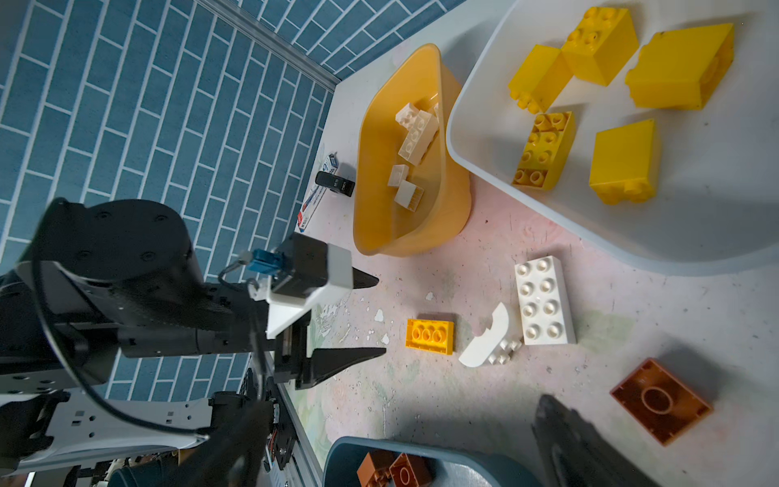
**Is the white tub near [704, 229] found on the right side of the jaws from the camera's view?**
Yes

**Is the small white brick near [547, 327] found on the right side of the jaws from the camera's view?**
Yes

**How far forward of the tool tip is the white tub near [704, 229], along the tool axis?**
About 0.096 metres

**For pointing straight at the white tub near [704, 229], is the needed shift up or down in the camera frame?**
Up

**Along the approach axis only, how far from the fingertips to the small white brick near [547, 327]?**
About 0.098 metres

